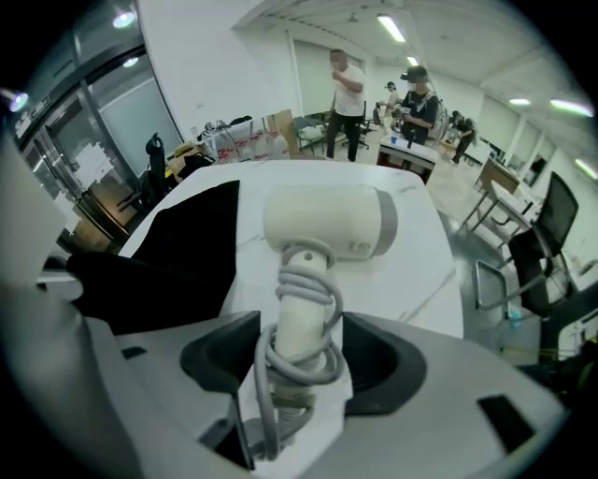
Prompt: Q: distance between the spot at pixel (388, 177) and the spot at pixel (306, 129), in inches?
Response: approx. 113.3 in

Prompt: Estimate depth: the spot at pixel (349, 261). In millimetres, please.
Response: approx. 159 mm

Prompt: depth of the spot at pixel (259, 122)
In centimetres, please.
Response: approx. 180.6 cm

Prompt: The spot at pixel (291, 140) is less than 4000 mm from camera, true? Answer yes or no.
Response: yes

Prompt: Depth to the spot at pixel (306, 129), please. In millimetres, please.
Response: approx. 2297 mm

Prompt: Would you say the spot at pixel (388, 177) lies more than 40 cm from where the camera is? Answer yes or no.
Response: no

